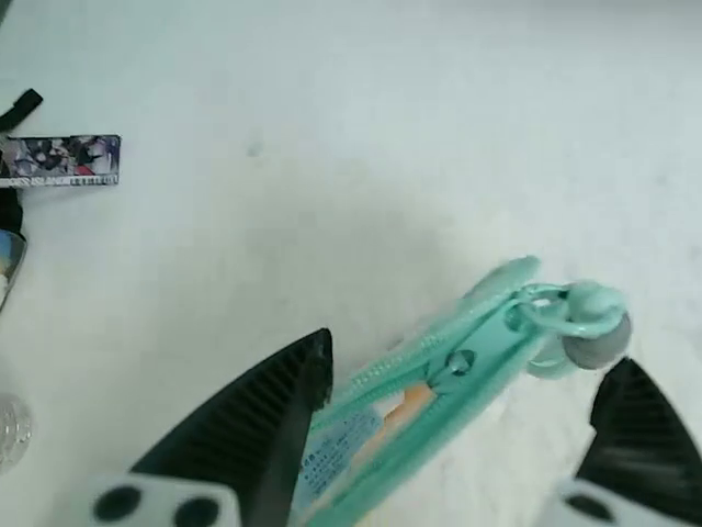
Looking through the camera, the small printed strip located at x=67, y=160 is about 43.0 cm away.
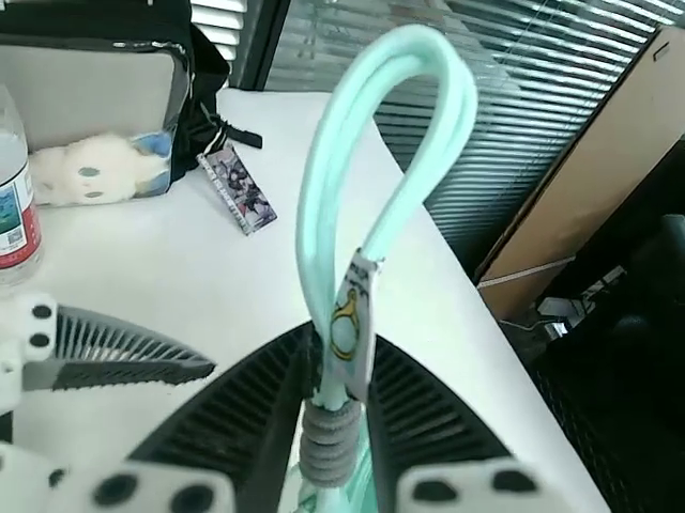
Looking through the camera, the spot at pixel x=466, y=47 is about 78.8 cm away.
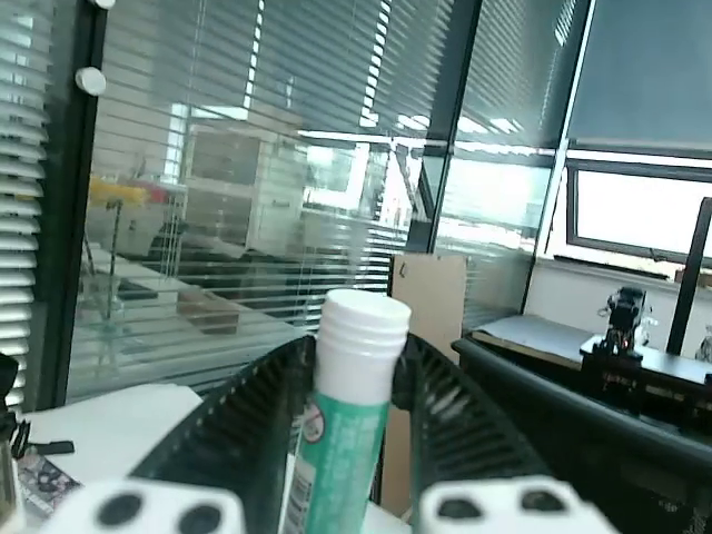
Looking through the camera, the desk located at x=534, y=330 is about 161.7 cm away.
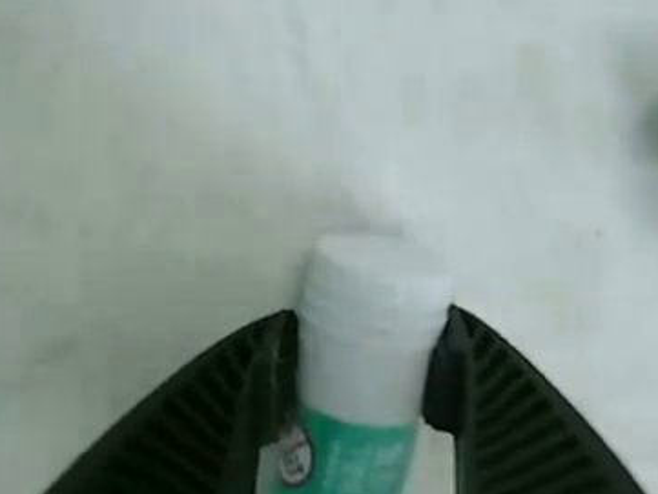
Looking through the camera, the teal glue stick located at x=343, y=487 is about 12.8 cm away.
